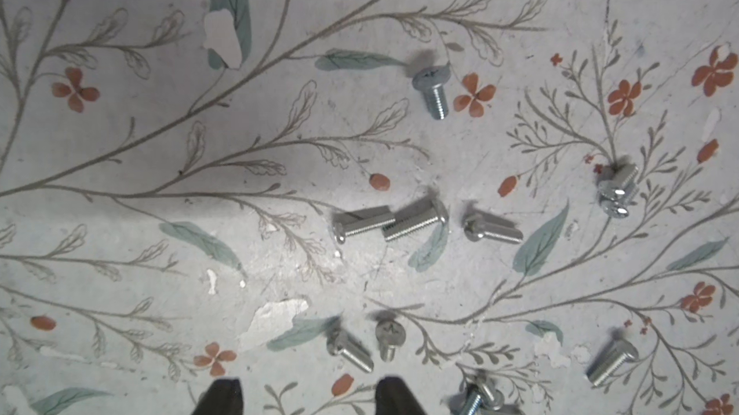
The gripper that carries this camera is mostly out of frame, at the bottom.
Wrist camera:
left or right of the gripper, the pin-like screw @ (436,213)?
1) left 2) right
2)
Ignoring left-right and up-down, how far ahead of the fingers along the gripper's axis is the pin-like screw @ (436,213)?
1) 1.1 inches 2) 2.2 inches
2)
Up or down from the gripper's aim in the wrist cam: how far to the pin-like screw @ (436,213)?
0.6 inches up
